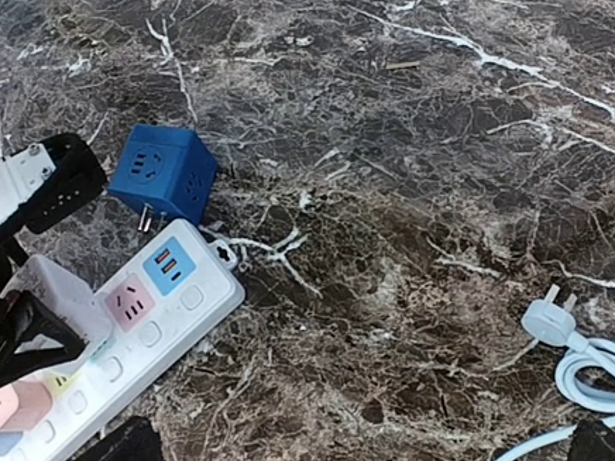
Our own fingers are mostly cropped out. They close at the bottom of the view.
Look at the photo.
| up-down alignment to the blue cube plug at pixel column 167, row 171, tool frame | 3cm down |
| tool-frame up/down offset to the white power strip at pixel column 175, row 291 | 11cm down |
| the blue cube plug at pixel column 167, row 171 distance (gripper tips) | 29cm |
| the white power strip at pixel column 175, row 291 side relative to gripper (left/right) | Left |
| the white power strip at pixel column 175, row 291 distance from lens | 33cm |
